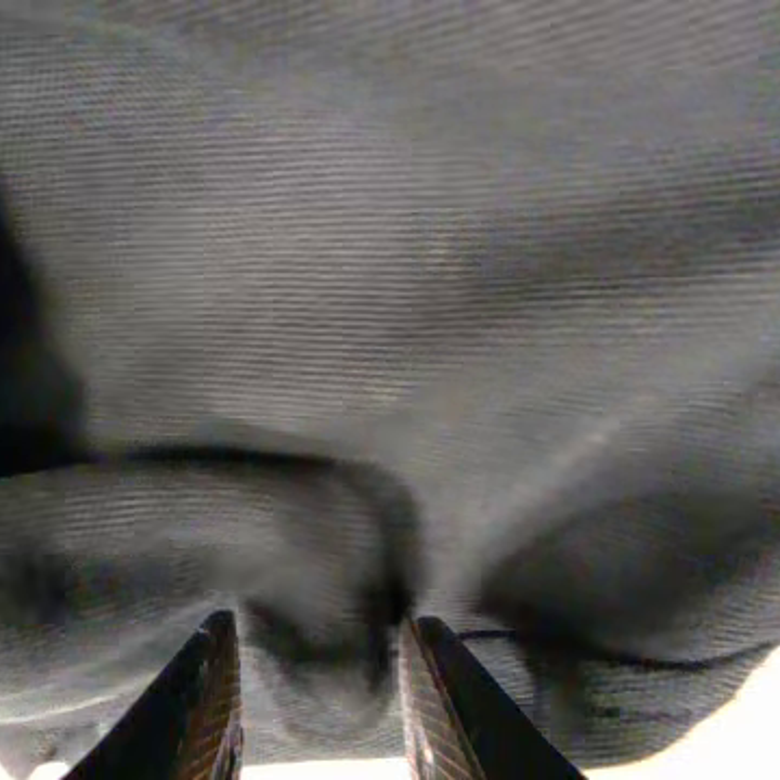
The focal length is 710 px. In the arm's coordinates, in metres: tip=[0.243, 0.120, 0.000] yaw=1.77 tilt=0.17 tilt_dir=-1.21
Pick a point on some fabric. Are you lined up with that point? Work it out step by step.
Fabric: pixel (326, 317)
Going straight down, the gripper lands at: (346, 594)
Offset right in the picture ≈ -0.003 m
Offset up in the picture ≈ 0.042 m
Picture right, in the arm's axes = (cos(yaw), sin(yaw)) = (cos(1.77), sin(1.77)) = (-0.198, 0.980)
Picture up, in the arm's axes = (-sin(yaw), cos(yaw)) = (-0.980, -0.198)
Move = offset right × picture right + offset up × picture up = -0.003 × (-0.198, 0.980) + 0.042 × (-0.980, -0.198) = (-0.041, -0.011) m
Goal = tip + move = (0.243, 0.120) + (-0.041, -0.011) = (0.202, 0.109) m
Distance to move = √((-0.041)² + (-0.011)²) = 0.042 m
Lined up (within 0.02 m)? 0.042 ≥ 0.02, so no
